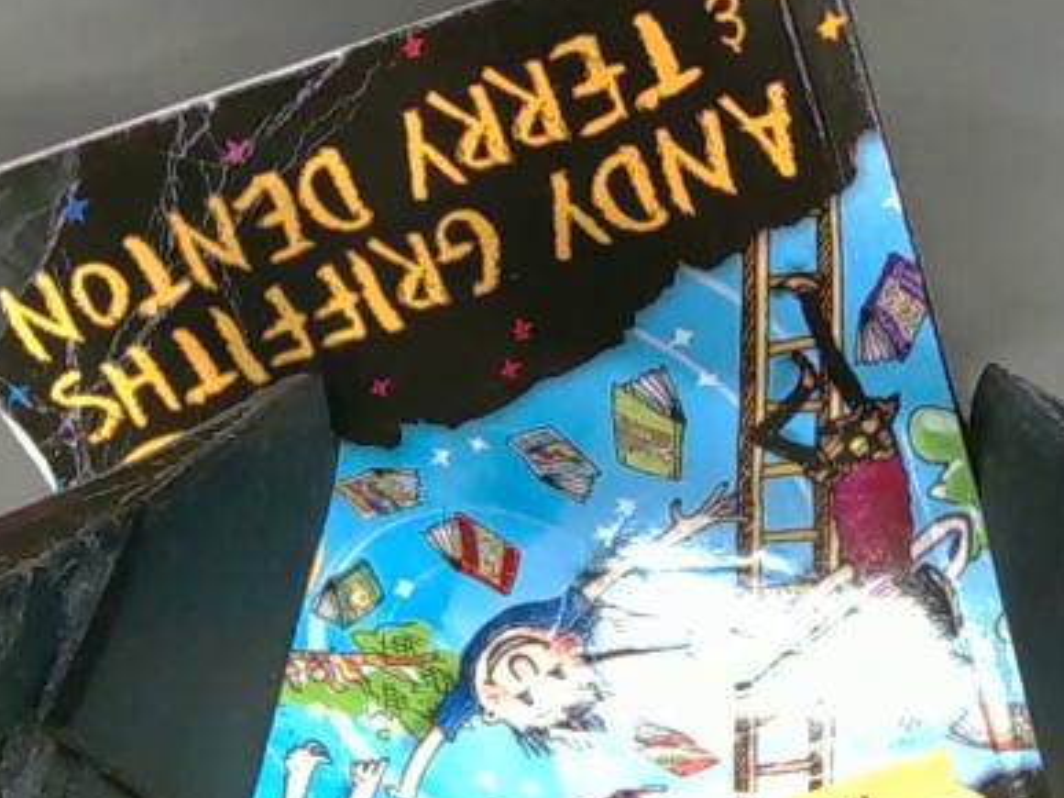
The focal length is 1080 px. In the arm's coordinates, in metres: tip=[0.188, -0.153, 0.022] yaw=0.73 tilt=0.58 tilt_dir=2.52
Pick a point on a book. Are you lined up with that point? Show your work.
Book: pixel (647, 405)
Going straight down, the gripper lands at: (654, 397)
Error right in the image: about 0.001 m
Error up in the image: about 0.002 m
Image right, in the arm's axes = (cos(yaw), sin(yaw)) = (cos(0.73), sin(0.73)) = (0.745, 0.667)
Image up, in the arm's axes = (-sin(yaw), cos(yaw)) = (-0.667, 0.745)
Move = error right * image right + error up * image up = 0.001 * (0.745, 0.667) + 0.002 * (-0.667, 0.745) = (-0.001, 0.002) m
Target = tip + move = (0.188, -0.153) + (-0.001, 0.002) = (0.187, -0.151) m
Distance to move = sqrt((-0.001)^2 + 0.002^2) = 0.002 m
Lined up (within 0.02 m)? 0.002 < 0.02, so yes
